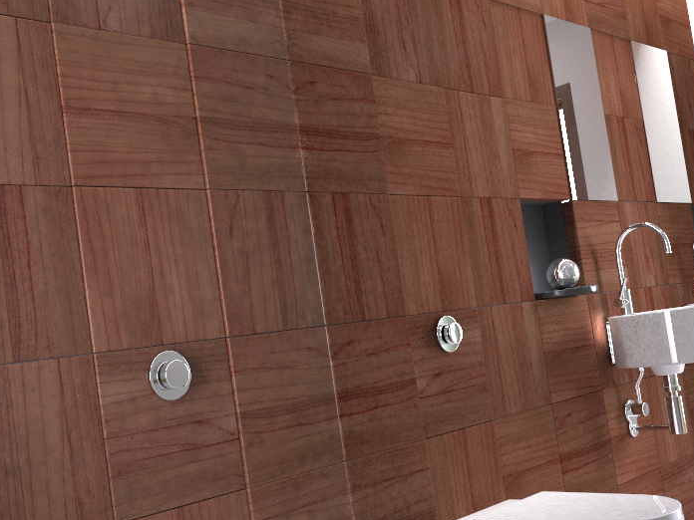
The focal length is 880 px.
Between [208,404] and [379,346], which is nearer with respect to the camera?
[208,404]

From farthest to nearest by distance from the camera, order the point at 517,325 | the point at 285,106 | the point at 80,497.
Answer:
the point at 285,106, the point at 517,325, the point at 80,497

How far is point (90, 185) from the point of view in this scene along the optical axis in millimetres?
1670

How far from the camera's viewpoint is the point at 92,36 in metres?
1.73

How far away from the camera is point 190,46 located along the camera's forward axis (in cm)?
190

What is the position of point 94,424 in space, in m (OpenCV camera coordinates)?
(-0.47, 0.30, 1.59)

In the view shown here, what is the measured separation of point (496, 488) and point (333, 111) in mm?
896

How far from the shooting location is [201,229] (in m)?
1.85

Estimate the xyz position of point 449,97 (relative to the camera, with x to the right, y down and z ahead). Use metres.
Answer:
(0.20, -0.33, 1.80)

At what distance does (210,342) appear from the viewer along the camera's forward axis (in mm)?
1813

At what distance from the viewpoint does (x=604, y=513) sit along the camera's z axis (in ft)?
5.24

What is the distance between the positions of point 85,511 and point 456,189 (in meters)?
0.94

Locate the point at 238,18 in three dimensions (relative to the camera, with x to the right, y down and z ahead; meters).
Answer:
(-0.25, -0.55, 2.02)

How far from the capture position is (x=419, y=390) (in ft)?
6.15

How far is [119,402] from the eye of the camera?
64.3 inches

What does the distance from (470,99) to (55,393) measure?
3.18 feet

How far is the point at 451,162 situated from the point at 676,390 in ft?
2.01

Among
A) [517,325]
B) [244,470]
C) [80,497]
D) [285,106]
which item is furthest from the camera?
[285,106]

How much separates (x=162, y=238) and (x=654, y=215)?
92cm

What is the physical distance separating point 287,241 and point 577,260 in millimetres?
676

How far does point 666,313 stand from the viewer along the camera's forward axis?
1512 millimetres

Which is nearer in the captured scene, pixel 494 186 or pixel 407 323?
pixel 494 186

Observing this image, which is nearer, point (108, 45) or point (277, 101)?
point (108, 45)
